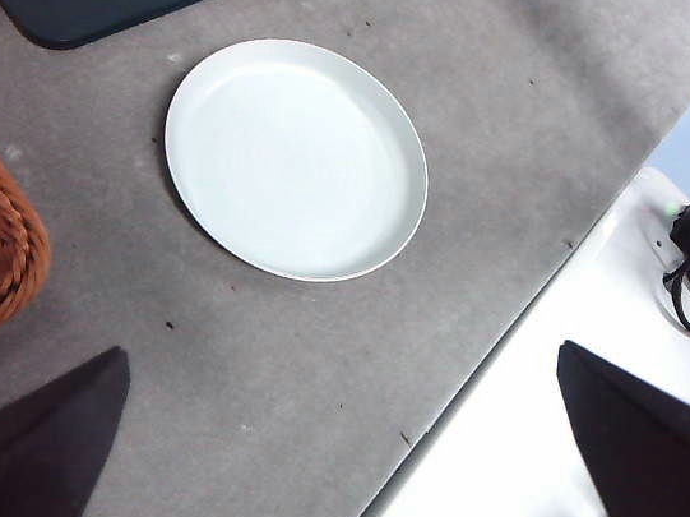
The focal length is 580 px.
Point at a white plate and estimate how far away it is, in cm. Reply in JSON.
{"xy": [297, 162], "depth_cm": 41.0}
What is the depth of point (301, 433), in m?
0.340
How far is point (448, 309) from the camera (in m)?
0.411
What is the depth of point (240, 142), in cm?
39.9
